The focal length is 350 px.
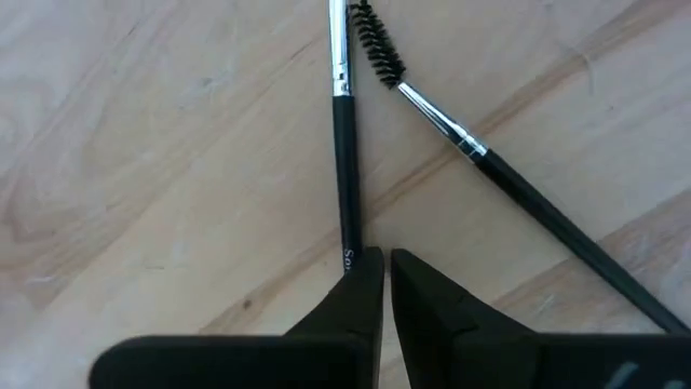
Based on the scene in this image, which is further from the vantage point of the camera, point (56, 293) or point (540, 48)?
point (56, 293)

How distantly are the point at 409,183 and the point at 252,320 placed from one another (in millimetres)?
74

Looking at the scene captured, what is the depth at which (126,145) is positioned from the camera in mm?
120

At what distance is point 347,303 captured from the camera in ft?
0.225

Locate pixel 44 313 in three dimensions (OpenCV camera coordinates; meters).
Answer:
(-0.127, 0.048, 0.144)

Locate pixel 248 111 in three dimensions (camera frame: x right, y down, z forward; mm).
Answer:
(-31, -27, 108)

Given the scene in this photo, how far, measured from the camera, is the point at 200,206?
11.9 cm

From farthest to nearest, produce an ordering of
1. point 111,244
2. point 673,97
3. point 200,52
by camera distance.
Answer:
point 111,244 > point 200,52 > point 673,97

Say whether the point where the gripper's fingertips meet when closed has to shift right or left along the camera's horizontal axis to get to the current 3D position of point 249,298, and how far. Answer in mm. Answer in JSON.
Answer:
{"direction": "left", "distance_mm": 45}

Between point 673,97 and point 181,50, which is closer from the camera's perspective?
point 673,97

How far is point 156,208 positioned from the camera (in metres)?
0.123

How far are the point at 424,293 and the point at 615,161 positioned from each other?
6.5cm

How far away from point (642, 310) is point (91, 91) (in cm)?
18.4

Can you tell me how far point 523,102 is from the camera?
0.304ft

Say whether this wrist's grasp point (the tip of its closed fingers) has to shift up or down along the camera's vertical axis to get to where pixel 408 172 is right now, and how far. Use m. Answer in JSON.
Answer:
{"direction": "up", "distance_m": 0.026}

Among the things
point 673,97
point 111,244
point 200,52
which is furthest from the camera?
point 111,244

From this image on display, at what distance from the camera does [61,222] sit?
133 mm

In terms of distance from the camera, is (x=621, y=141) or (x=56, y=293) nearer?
(x=621, y=141)

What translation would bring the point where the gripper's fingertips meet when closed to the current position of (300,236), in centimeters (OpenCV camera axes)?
(-2.6, -0.7, 0.4)

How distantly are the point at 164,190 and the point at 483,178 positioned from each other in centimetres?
10.4

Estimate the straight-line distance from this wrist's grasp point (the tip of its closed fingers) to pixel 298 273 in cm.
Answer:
2.8

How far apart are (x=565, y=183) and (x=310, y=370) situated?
89 millimetres

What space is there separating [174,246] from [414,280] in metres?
0.089

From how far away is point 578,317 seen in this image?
0.101 m

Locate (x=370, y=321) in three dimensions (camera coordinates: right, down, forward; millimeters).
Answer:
(4, 22, 62)

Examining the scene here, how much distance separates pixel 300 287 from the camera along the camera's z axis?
0.117 metres

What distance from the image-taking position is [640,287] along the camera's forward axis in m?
0.095
